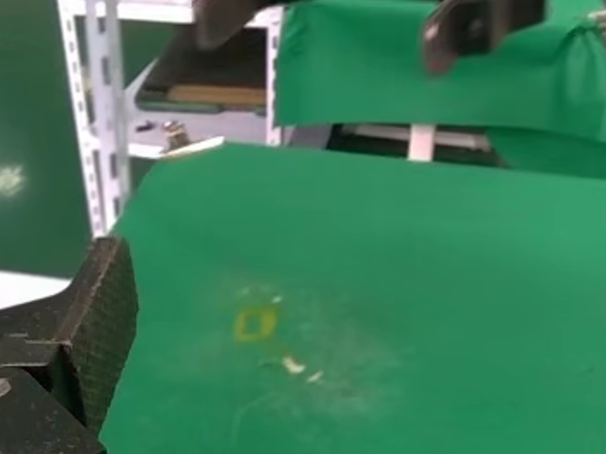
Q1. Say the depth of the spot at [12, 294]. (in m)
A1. 0.890

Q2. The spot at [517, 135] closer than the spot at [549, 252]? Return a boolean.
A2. False

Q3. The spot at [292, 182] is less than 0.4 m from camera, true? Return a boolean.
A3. False

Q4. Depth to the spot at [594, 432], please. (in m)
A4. 0.553

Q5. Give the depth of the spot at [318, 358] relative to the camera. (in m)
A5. 0.607

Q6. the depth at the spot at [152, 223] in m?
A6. 0.750

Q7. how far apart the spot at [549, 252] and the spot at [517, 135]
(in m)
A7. 0.912

